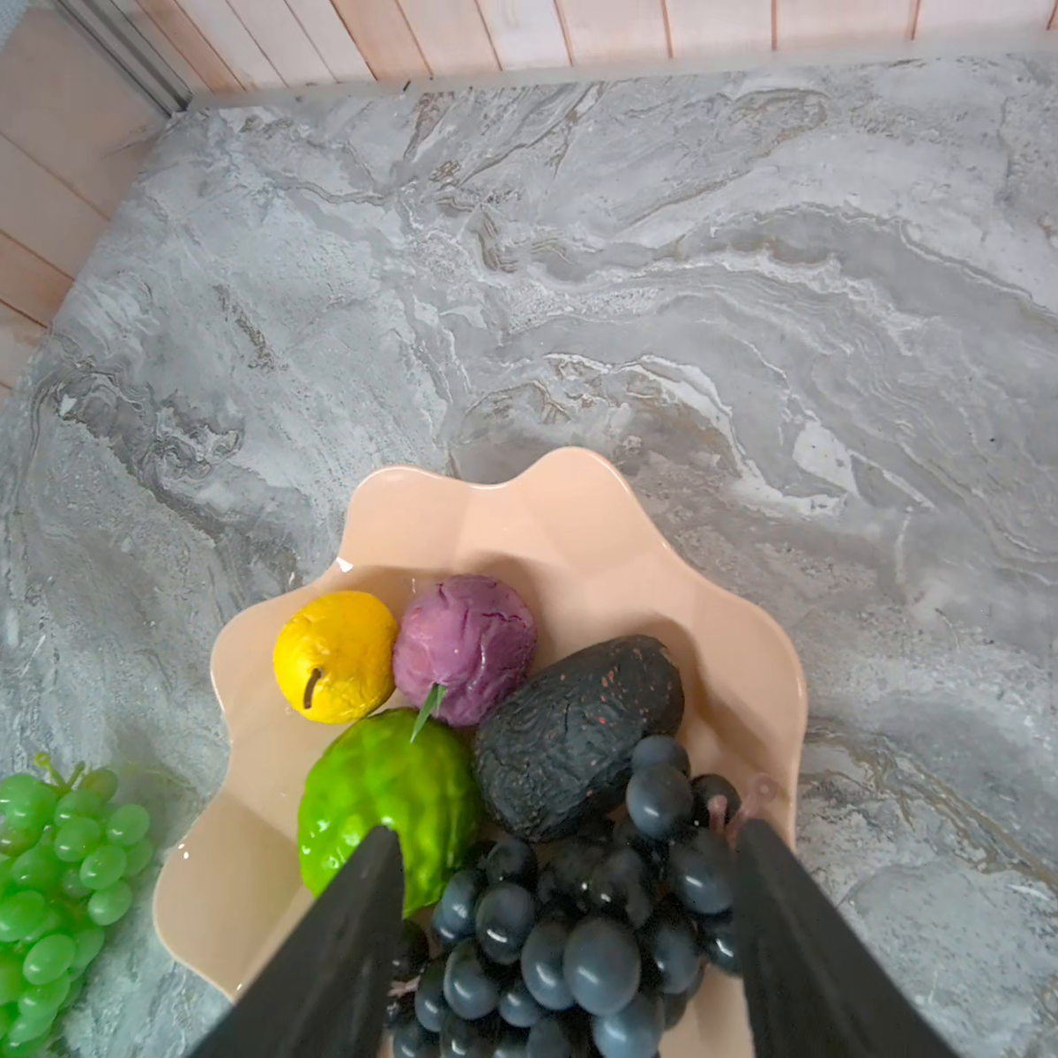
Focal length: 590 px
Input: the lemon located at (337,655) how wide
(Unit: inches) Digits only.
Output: 1.7
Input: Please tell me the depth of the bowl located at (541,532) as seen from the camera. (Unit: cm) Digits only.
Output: 25.3
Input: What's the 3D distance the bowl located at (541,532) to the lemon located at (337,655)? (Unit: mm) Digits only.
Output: 92
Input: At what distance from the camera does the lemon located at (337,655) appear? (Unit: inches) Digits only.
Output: 8.8
